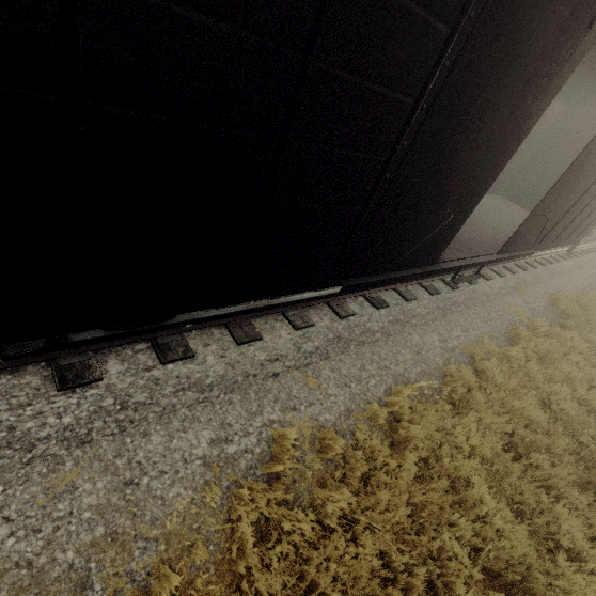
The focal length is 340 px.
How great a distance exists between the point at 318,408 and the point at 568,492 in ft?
13.4

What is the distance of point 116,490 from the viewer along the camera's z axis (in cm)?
298

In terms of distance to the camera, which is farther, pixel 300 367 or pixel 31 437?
pixel 300 367

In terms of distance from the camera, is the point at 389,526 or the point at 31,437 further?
the point at 389,526

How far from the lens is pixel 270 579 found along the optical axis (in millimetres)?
3018

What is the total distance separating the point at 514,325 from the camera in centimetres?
883

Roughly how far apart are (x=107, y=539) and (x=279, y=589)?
1.55 meters

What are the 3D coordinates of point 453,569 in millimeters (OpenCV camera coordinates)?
(1849, 3251, 4039)

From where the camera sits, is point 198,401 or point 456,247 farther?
point 456,247

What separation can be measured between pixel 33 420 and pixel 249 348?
244 cm

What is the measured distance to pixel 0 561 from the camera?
7.84 ft

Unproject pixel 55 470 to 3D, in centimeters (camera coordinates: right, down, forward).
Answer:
(-216, 154, 293)

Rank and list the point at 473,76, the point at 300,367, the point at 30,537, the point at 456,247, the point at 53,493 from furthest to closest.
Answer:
1. the point at 456,247
2. the point at 300,367
3. the point at 473,76
4. the point at 53,493
5. the point at 30,537

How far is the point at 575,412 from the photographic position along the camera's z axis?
6496 millimetres

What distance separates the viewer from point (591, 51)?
6721 mm

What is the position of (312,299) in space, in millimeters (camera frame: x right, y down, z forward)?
(240, 39, 5910)

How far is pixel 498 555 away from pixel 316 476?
2.36m

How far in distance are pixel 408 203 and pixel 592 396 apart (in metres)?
6.69

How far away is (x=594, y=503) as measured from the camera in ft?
17.4

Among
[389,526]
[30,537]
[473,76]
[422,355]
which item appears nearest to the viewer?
[30,537]

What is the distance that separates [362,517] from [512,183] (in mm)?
14814

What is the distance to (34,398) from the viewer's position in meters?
3.18

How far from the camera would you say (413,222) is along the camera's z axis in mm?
4519
